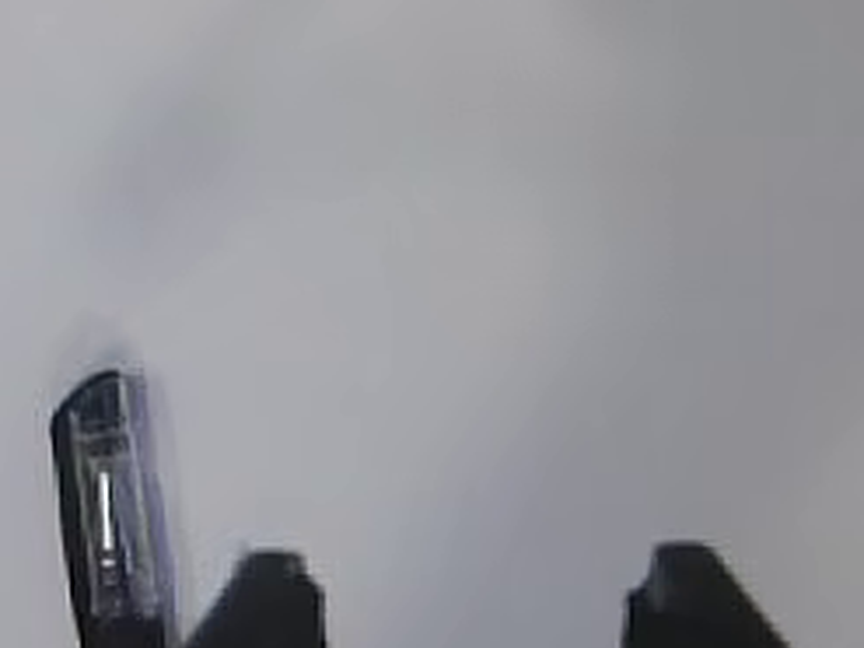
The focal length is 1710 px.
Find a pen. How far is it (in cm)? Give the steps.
Position in the image: (117, 583)
Edge pixels: (68, 553), (151, 541)
Apparent size = sqrt((151 - 68)^2 + (553 - 541)^2) = 84 px
Physical size ≈ 1.3 cm
Depth = focal length * physical size / apparent size = 1710 * 1.3 / 84 = 26.5 cm
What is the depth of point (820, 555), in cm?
26.8
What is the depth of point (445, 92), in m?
0.269
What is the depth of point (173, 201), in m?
0.271
